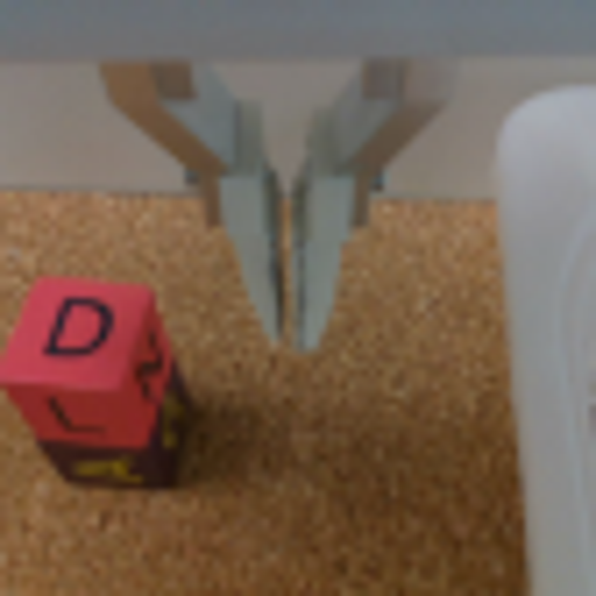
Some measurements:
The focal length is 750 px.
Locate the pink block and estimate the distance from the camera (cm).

(81, 358), 19.5 centimeters

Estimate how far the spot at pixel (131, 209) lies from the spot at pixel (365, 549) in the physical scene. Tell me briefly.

Just about 17.4 centimeters.

